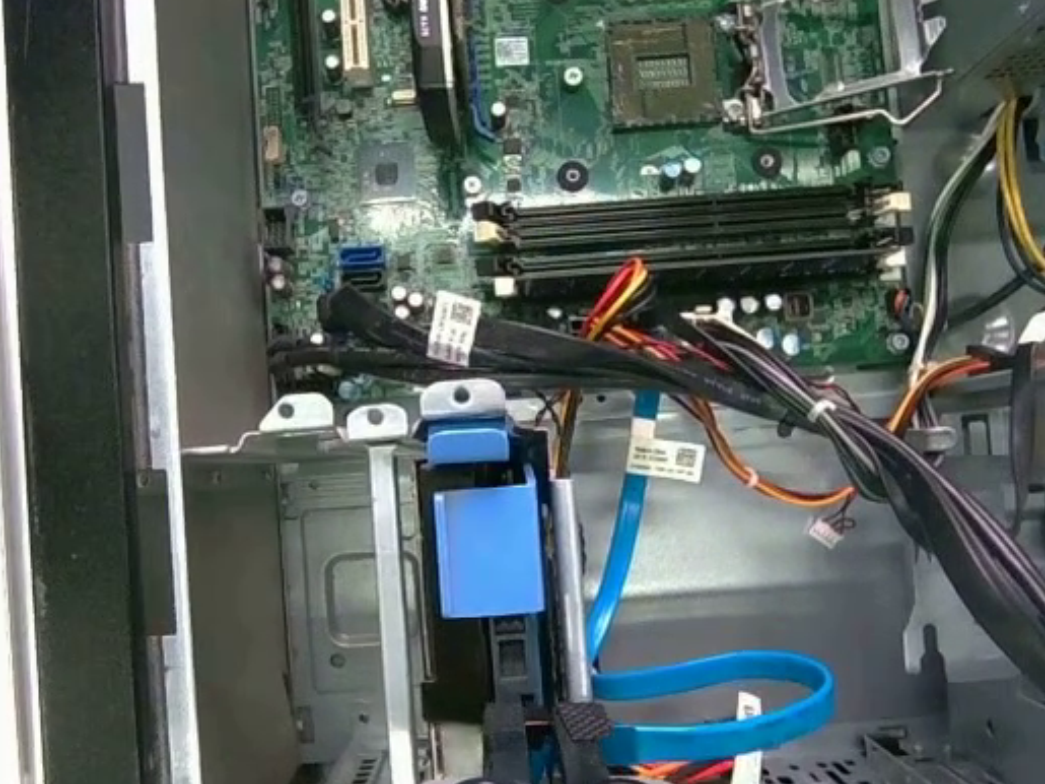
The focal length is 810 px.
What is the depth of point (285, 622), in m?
0.31
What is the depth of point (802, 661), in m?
0.19
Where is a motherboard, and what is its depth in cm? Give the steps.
Location: (500, 116)
Edges: (260, 151), (895, 151)
Span in the image = 895 - 260 = 635 px
Physical span: about 24.3 cm
Distance = focal length * physical span / span in the image = 810 * 24.3 / 635 = 31.0 cm
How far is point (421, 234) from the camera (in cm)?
30.8
